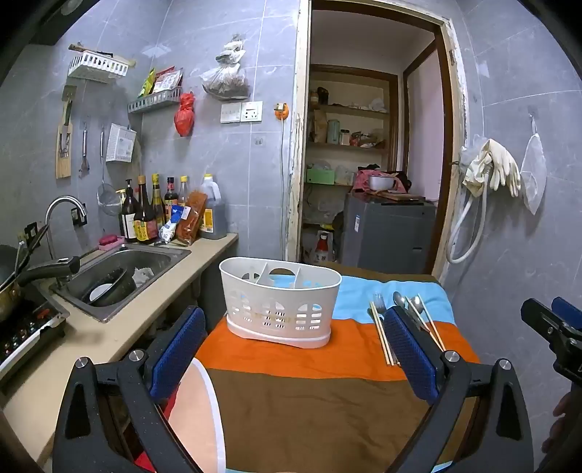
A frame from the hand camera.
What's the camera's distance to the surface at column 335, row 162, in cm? Depth: 203.2 cm.
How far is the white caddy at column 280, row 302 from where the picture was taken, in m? About 0.312 m.
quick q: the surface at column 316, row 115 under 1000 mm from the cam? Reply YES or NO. NO
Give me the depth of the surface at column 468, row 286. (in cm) The surface at column 468, row 286 sits about 78.4 cm away.
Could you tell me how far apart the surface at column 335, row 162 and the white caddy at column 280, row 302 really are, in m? ~1.982 m
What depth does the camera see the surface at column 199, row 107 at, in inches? It's 29.6 in away.
